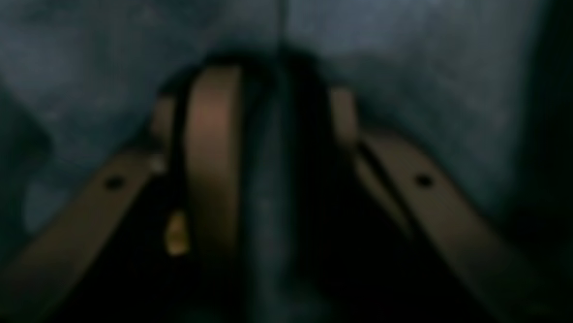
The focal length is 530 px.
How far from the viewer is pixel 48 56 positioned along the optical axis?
110 mm

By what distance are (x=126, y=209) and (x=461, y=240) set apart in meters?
0.05

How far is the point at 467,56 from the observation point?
4.09 inches

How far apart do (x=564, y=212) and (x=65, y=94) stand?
0.11m

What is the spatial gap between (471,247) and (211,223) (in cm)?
4.2

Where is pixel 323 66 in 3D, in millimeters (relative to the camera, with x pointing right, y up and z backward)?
(7, 19, -103)

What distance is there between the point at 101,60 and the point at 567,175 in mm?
99

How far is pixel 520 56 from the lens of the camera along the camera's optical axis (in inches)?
4.17

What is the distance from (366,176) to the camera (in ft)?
0.28

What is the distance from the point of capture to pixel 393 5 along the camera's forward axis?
3.98 inches

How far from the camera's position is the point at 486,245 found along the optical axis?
0.07 meters

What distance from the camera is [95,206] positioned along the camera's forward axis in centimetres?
7.6

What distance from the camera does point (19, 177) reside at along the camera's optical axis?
0.12 meters

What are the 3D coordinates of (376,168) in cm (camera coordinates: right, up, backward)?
(1.4, -0.1, -8.6)

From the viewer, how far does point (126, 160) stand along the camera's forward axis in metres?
0.09

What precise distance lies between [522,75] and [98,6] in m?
0.09

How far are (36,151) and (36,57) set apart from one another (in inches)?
0.85

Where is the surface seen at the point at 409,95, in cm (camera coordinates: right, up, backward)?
(2.4, 1.3, -10.5)
